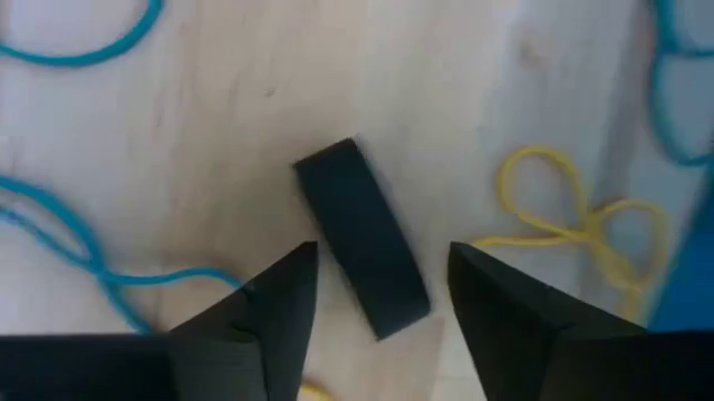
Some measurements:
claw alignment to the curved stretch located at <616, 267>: right by 0.078 m; down by 0.008 m
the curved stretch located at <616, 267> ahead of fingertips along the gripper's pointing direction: 0.010 m
